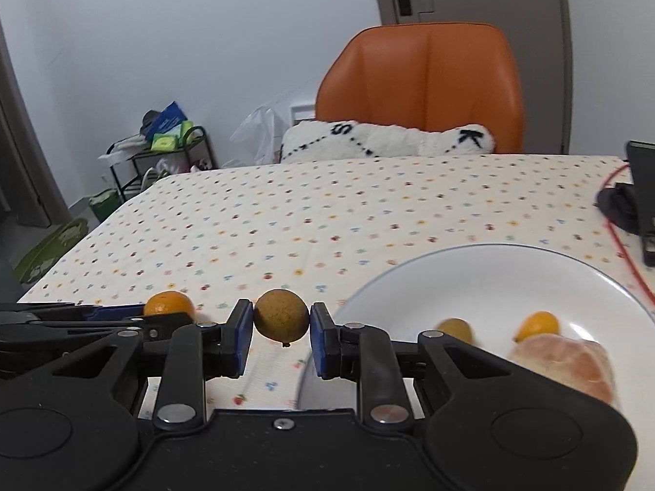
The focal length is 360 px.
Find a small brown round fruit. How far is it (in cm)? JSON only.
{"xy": [281, 322], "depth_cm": 12.6}
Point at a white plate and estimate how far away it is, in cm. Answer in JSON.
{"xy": [487, 261], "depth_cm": 20.8}
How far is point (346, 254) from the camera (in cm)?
30.7
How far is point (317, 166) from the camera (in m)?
0.48
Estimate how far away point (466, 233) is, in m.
0.29
